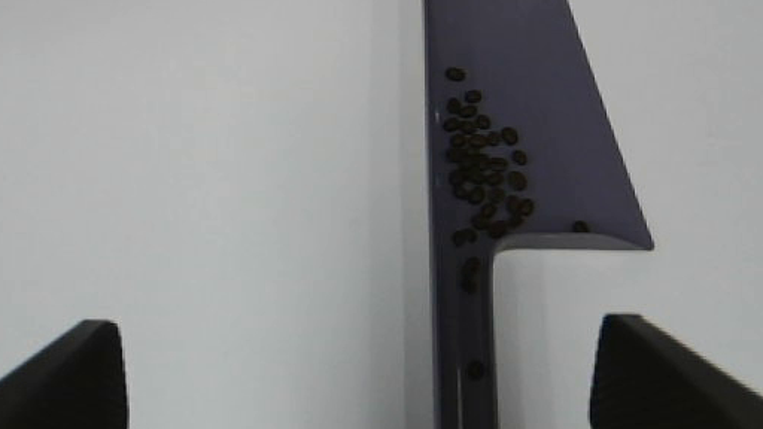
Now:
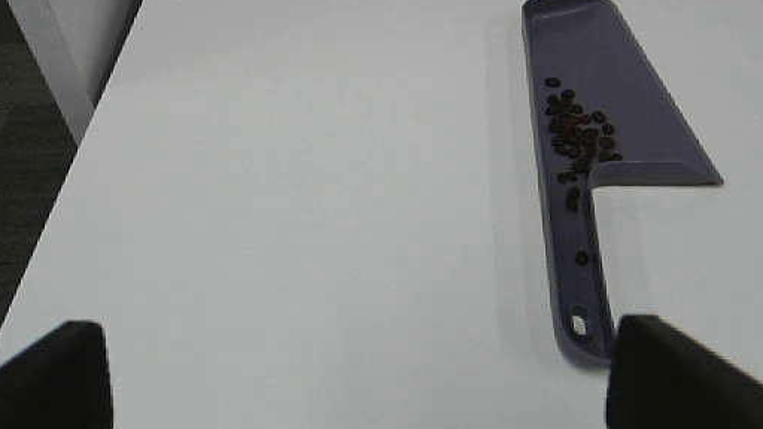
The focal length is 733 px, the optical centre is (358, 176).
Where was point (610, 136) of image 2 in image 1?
[521, 170]
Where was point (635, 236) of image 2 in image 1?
[540, 329]
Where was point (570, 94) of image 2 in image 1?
[475, 97]
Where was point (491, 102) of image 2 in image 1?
[376, 106]
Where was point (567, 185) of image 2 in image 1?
[463, 250]
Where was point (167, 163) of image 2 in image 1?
out of view
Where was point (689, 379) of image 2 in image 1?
on the gripper
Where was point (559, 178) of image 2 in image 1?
[454, 238]
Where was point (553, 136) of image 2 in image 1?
[451, 168]
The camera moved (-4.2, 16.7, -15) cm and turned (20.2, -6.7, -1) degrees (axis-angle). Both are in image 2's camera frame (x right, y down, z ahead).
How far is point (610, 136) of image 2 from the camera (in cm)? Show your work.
In image 1: (521, 170)
Lens distortion: small
Without the rotation = (521, 170) rotated by (-20.2, 6.7, 1) degrees = (626, 448)
Shift in y = 448 - 136 = 312 px
Pixels from centre = 448 - 176 = 272 px
Depth = (focal length × move down - pixels from centre × move ahead) / shift = (733 × 16.7 - 272 × (-15)) / 312 = (12241.1 - (-4080)) / 312 = 16321.1 / 312 = 52.3 cm
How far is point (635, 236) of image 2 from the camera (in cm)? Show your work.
In image 1: (540, 329)
Lens distortion: small
Without the rotation = (540, 329) rotated by (-20.2, 6.7, 1) degrees = (667, 653)
Shift in y = 653 - 236 = 417 px
Pixels from centre = 653 - 176 = 477 px
Depth = (focal length × move down - pixels from centre × move ahead) / shift = (733 × 16.7 - 477 × (-15)) / 417 = (12241.1 - (-7155)) / 417 = 19396.1 / 417 = 46.5 cm
